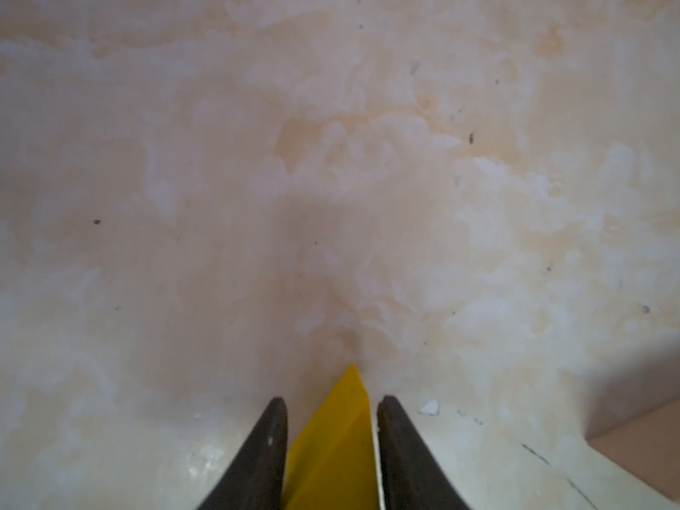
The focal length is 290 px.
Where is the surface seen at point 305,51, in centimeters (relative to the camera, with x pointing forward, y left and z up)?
(11.1, 1.4, 7.5)

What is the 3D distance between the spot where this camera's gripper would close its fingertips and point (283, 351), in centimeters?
2.7

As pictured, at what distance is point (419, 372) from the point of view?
11.4 centimetres

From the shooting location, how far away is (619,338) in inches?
4.85

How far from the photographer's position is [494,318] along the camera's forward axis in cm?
11.8

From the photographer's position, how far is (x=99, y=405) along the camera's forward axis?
0.102 meters

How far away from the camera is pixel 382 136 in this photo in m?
0.114

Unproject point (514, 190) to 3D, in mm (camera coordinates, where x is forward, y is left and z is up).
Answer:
(119, -71, 25)

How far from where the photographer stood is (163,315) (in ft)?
0.343

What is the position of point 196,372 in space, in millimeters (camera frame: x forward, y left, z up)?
(105, 54, -41)

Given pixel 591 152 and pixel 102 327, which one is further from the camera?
pixel 591 152

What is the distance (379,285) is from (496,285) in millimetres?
48

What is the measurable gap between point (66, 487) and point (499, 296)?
175mm

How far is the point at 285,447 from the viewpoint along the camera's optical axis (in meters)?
0.096

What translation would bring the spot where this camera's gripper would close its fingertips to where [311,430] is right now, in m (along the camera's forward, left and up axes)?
(0.005, 0.007, -0.008)

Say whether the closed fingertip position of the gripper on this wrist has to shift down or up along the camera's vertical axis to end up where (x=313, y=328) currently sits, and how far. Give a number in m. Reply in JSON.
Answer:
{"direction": "up", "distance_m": 0.023}

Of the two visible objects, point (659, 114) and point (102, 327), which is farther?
point (659, 114)

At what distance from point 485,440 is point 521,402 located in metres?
0.021

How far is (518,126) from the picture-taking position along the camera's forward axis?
12.0 centimetres

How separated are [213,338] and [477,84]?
14.1 centimetres

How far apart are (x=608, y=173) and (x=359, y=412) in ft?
0.450

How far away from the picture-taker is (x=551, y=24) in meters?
0.122

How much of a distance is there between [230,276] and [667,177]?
187 mm

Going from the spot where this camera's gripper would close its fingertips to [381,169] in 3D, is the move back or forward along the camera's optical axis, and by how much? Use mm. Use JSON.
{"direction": "forward", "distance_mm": 18}

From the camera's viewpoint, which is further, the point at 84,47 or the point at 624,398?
the point at 624,398
